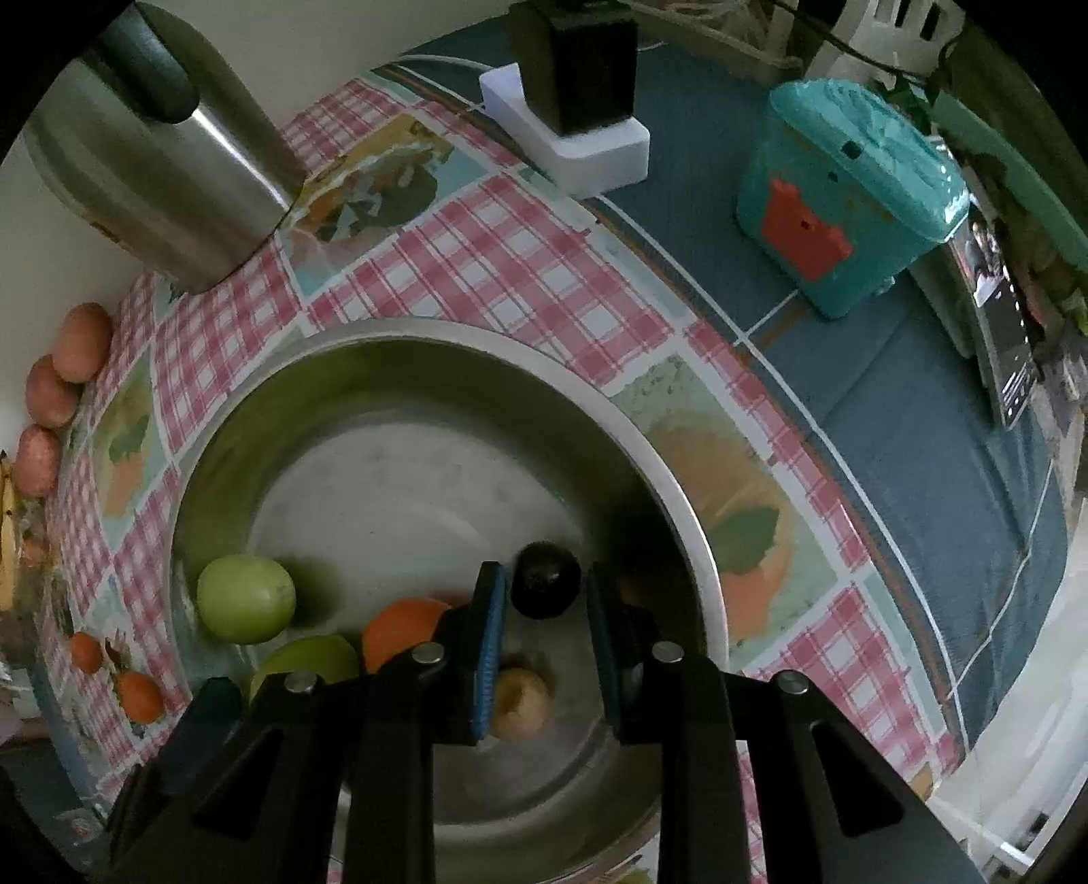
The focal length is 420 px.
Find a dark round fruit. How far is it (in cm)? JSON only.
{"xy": [545, 587], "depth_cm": 12.3}
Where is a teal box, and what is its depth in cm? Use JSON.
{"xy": [848, 192], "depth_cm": 8.7}
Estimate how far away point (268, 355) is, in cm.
17.2
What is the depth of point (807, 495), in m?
0.138
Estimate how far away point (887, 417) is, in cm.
13.9
